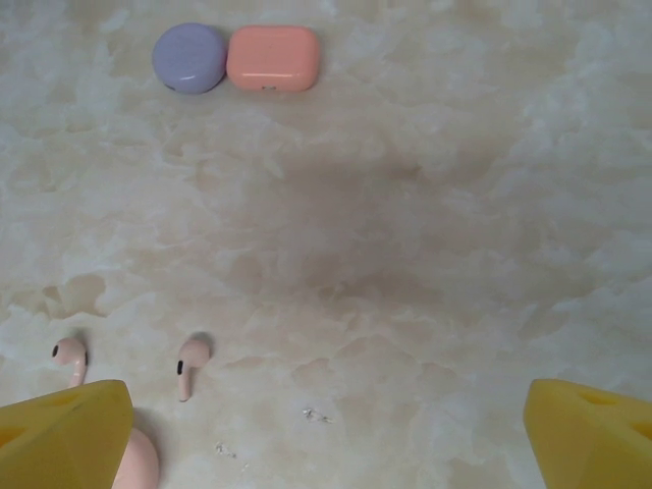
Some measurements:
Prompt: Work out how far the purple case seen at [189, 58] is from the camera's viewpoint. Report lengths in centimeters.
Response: 25.7 centimeters

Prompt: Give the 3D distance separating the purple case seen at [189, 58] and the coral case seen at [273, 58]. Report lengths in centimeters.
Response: 5.5 centimeters

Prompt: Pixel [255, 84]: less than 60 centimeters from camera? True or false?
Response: true

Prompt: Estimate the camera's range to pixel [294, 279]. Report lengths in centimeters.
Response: 23.6 centimeters

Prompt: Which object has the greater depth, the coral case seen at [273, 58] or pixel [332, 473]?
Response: the coral case seen at [273, 58]

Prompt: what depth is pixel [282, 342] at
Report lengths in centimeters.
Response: 22.7 centimeters

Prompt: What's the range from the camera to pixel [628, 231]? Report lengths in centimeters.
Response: 23.1 centimeters

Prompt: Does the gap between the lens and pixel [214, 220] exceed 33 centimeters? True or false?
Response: false

